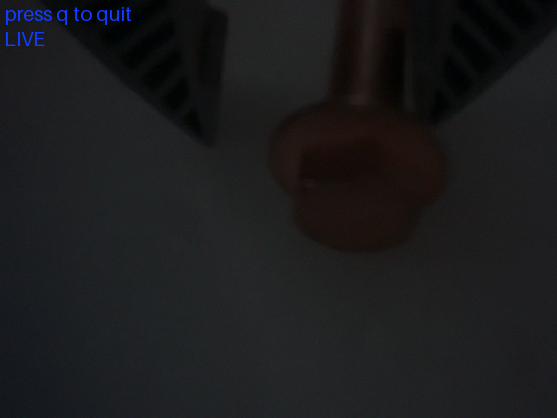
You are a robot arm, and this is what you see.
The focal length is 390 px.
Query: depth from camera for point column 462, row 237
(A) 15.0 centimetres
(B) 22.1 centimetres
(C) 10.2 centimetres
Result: A
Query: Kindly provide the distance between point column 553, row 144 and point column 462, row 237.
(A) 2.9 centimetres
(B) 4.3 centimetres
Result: B
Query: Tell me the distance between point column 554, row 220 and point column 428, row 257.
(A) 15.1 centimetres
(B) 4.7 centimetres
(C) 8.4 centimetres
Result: B
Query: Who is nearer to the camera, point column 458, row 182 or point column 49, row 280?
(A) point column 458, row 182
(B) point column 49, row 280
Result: A
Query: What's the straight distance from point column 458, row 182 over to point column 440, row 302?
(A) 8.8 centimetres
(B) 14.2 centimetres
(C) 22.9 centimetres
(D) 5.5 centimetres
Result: D
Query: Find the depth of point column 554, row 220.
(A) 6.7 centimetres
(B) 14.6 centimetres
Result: B
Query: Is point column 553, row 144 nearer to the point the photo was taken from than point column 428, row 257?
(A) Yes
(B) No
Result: A
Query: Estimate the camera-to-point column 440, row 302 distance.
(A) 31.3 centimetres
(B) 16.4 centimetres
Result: B
